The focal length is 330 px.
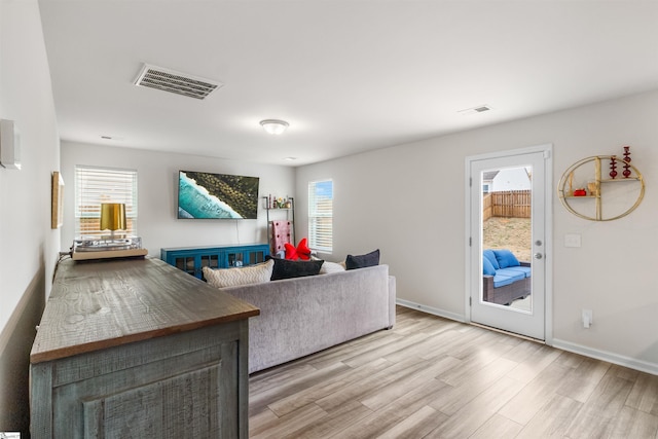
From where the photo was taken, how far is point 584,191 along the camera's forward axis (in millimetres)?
3094

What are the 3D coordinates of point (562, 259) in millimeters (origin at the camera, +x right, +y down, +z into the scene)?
(2371, 406, 3326)

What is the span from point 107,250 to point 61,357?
2.00 metres

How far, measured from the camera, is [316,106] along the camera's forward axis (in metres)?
3.23

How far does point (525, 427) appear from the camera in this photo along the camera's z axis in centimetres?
208

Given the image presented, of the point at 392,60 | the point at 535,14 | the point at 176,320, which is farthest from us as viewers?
the point at 392,60

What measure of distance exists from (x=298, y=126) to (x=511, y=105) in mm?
2270

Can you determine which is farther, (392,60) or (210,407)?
(392,60)

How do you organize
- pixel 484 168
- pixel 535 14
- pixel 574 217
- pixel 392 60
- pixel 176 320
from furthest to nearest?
pixel 484 168 > pixel 574 217 > pixel 392 60 > pixel 535 14 > pixel 176 320

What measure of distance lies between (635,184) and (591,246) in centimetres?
64

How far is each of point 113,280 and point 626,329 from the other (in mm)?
3997

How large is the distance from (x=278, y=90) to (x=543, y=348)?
11.8ft

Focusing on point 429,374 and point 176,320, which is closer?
point 176,320

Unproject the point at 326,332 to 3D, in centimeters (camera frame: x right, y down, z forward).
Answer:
(-2, 109, 317)

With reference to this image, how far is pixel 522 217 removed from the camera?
3.66 m

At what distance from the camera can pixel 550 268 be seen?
3404 mm

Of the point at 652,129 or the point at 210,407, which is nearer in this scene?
the point at 210,407

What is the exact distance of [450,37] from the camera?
2.00 metres

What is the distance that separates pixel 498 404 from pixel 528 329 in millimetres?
1590

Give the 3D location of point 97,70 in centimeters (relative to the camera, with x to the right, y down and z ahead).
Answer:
(-172, -110, 243)

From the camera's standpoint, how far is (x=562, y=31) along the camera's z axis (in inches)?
76.7

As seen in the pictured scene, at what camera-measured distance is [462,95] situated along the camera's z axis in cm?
290

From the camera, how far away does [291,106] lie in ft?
10.6
